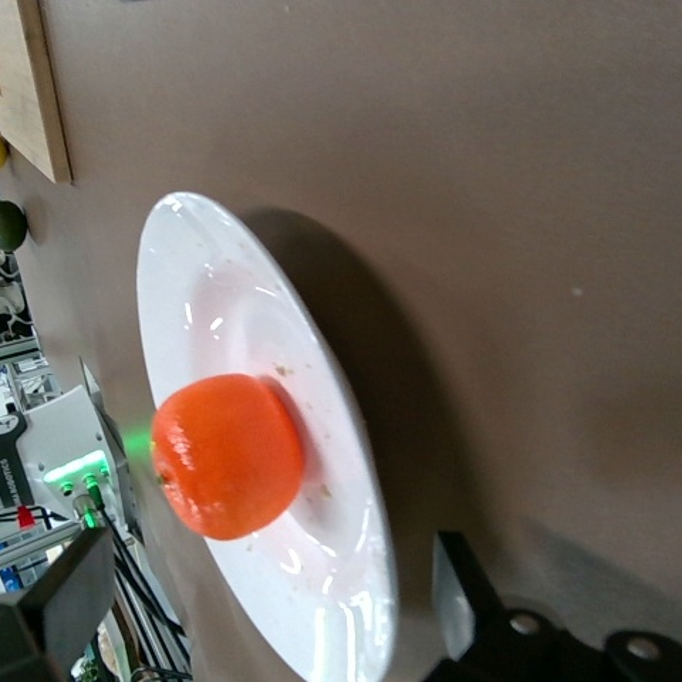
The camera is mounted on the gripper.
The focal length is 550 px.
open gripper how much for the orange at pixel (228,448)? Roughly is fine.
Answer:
54 mm
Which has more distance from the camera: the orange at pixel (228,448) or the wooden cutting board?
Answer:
the wooden cutting board
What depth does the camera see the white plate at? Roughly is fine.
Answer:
228 mm
